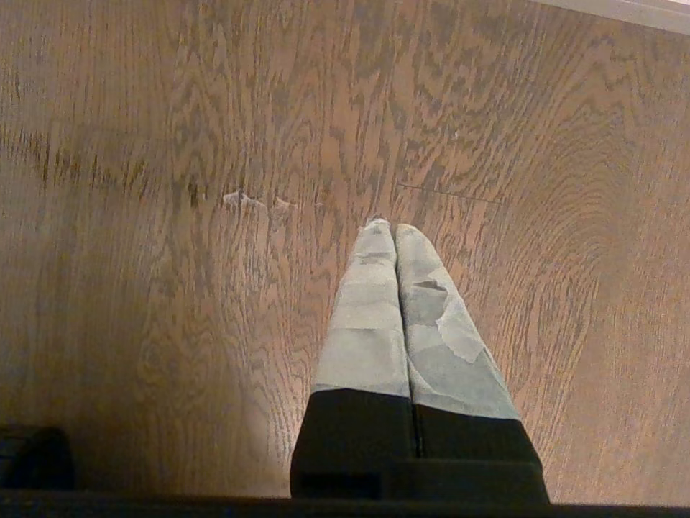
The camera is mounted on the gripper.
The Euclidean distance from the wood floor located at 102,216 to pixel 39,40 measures 205 millimeters.
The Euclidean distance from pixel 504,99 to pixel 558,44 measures 88 millimeters.
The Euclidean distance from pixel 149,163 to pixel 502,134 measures 418 millimeters.
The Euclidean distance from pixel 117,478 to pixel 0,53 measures 534 millimeters.
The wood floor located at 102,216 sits 548 millimeters from the camera.
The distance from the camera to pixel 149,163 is 540 millimeters.
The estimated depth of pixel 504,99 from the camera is 541 millimeters.
